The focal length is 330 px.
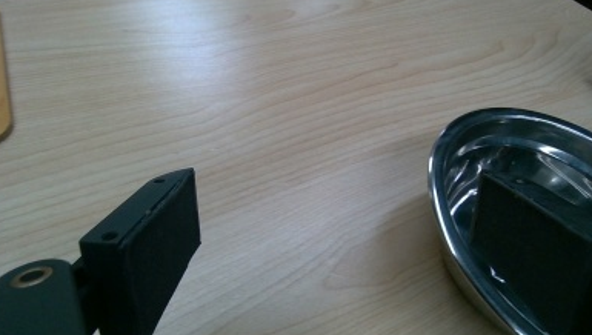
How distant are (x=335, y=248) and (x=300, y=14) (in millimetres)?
221

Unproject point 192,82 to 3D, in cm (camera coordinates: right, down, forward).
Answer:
(-6.9, -5.7, 22.4)

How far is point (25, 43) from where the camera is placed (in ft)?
0.733

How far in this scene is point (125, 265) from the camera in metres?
0.063

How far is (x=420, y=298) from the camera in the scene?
156mm

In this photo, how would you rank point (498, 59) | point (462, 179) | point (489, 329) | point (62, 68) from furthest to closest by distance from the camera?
point (498, 59) → point (62, 68) → point (462, 179) → point (489, 329)

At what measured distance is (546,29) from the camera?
0.352m

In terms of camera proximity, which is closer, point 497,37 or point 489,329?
point 489,329

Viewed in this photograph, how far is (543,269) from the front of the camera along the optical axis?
7.0 cm

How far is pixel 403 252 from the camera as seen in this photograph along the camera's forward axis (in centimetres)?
17.0

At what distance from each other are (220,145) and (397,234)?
0.111m

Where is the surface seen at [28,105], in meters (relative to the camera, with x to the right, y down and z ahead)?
(-0.153, -0.036, 0.193)

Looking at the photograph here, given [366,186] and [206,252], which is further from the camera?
[366,186]

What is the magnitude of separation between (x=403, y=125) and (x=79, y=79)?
0.213 m

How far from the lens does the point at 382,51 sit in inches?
11.02

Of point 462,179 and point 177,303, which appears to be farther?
point 462,179

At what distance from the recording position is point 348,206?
0.182 metres

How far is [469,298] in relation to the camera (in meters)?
0.153

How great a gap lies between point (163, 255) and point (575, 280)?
8.5 cm

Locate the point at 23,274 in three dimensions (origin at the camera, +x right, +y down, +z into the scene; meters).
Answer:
(-0.050, 0.020, 0.062)

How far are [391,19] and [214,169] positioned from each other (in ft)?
0.784

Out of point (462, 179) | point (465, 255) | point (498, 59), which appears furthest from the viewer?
point (498, 59)

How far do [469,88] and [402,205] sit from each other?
142 mm
